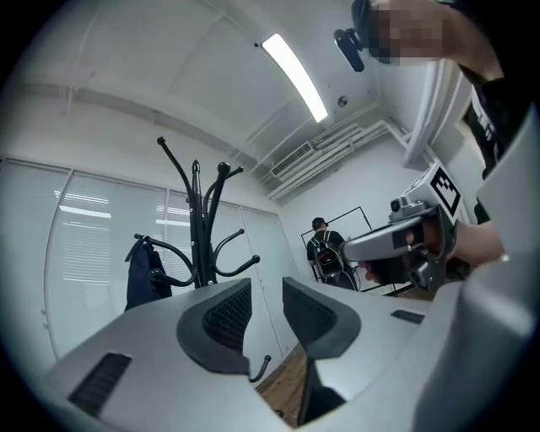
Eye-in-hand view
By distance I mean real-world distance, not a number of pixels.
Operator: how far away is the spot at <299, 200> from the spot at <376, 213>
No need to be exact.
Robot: 1.6 meters.
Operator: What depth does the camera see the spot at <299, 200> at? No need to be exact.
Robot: 2.9 meters.
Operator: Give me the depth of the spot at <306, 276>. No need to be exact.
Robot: 2.3 meters.
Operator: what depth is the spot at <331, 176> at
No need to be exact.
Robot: 2.5 meters.
